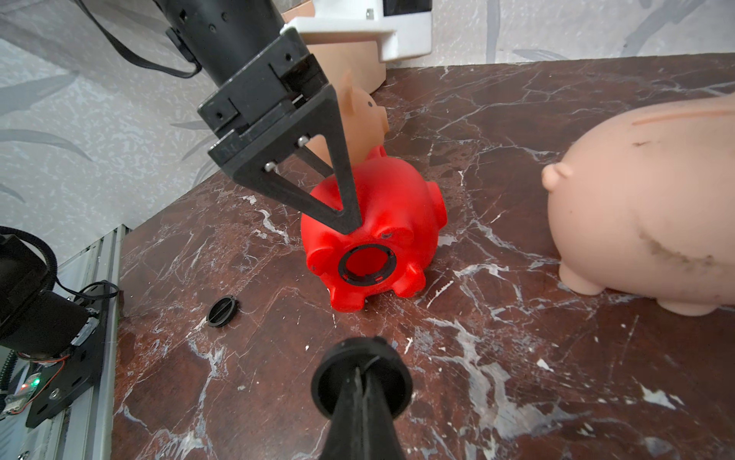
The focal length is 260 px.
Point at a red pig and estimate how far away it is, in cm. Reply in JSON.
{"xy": [373, 222], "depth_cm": 17.7}
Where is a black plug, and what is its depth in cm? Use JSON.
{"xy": [330, 380], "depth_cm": 9.2}
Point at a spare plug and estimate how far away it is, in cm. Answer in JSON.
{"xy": [222, 311], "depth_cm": 28.7}
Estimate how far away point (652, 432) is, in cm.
13.2
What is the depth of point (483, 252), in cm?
23.0
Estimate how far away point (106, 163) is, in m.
0.538
